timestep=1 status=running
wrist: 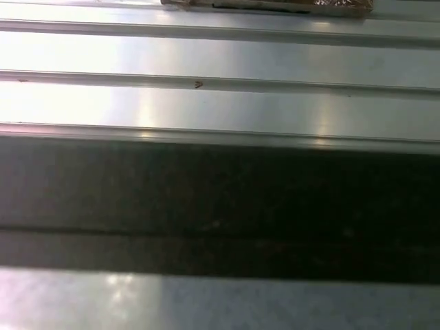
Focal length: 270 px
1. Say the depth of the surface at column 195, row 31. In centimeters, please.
About 20.9 centimetres
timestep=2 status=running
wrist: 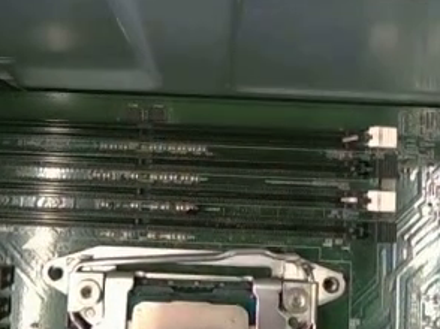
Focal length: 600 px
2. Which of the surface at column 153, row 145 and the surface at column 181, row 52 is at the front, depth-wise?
The surface at column 181, row 52
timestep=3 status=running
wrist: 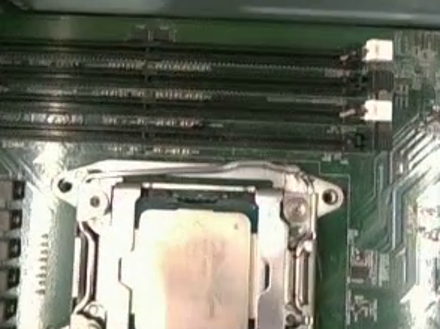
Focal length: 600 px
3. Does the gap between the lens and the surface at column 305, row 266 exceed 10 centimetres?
Yes
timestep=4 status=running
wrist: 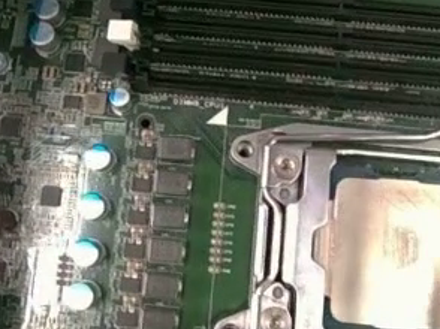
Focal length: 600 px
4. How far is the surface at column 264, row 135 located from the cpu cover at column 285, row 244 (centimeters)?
About 3.5 centimetres
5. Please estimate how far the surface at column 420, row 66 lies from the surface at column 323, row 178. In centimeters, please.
About 5.0 centimetres
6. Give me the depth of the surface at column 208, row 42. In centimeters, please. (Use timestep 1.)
About 20.8 centimetres
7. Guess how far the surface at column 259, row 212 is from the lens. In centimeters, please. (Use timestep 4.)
About 18.0 centimetres
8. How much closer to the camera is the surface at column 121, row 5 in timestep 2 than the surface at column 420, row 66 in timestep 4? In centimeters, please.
6.8 centimetres
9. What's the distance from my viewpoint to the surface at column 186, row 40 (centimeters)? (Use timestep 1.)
About 20.8 centimetres
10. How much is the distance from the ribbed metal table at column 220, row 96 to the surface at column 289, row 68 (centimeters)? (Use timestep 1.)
About 5.7 centimetres
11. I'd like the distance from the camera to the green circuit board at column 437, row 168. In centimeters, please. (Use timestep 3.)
About 21.4 centimetres
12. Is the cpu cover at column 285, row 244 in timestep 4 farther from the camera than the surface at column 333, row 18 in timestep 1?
No
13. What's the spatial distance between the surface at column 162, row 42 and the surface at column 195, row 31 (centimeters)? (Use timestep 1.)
About 2.7 centimetres
